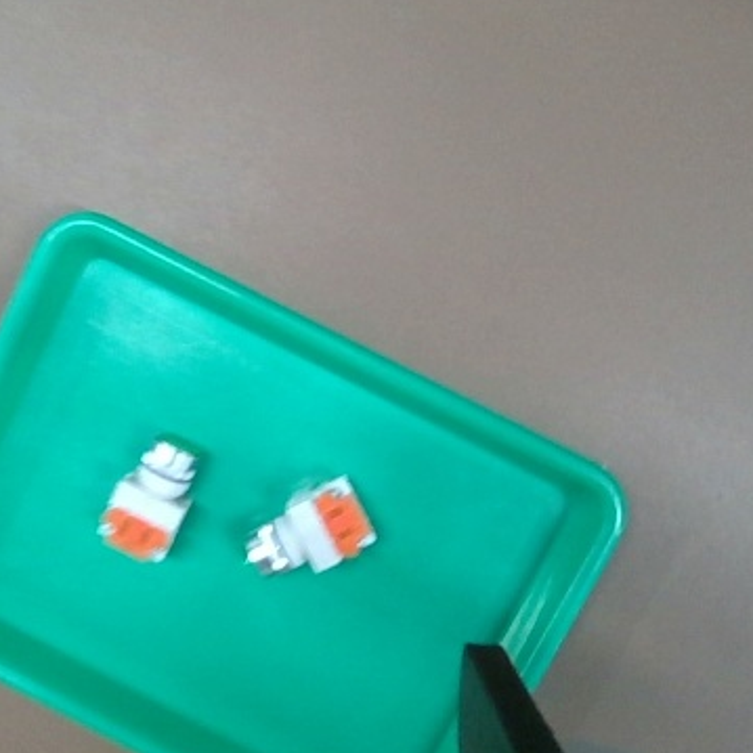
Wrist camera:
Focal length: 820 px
1. In gripper-forward terms, how far away is the shallow green plastic tray at column 296, row 693 from the tips?
A. 281 millimetres
B. 140 millimetres
A
2. Relative to the gripper, how far over to the left or right is the shallow green plastic tray at column 296, row 693?
A. right by 23 millimetres
B. left by 23 millimetres
A
3. In the picture from the camera on the wrist, what's the up/down difference between the shallow green plastic tray at column 296, row 693 and the gripper's direction line?
A. up by 138 millimetres
B. down by 138 millimetres
B
